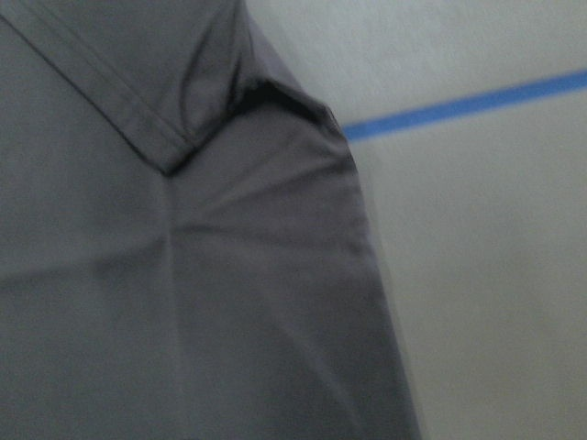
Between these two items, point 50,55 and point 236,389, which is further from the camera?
point 50,55

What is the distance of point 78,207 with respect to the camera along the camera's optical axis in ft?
0.79

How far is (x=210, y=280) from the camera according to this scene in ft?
0.76

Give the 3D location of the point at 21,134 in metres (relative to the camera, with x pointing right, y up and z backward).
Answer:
(-0.163, 0.050, -0.252)

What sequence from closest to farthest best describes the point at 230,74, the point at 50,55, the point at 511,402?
the point at 511,402 → the point at 230,74 → the point at 50,55

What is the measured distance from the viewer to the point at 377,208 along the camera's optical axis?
0.22 meters

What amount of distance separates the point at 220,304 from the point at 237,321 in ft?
0.04

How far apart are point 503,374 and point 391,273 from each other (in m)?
0.07

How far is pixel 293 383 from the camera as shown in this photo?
21.9 centimetres

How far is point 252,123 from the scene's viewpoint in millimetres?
230

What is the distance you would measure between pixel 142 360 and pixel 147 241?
0.06 metres

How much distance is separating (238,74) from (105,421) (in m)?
0.20

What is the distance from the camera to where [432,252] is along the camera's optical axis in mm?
216

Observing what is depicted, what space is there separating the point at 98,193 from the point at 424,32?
0.658 ft

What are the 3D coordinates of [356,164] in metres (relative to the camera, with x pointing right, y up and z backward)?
(0.033, 0.029, -0.226)

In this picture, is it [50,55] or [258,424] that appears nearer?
[258,424]

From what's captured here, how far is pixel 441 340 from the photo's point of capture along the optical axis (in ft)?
0.69

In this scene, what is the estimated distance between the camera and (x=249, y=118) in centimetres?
23.0

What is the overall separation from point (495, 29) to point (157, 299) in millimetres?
230

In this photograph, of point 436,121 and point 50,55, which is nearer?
point 436,121

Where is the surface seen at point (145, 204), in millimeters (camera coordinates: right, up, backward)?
(-83, 8, -236)

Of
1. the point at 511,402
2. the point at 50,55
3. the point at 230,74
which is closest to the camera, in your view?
the point at 511,402

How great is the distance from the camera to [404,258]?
21.8 cm
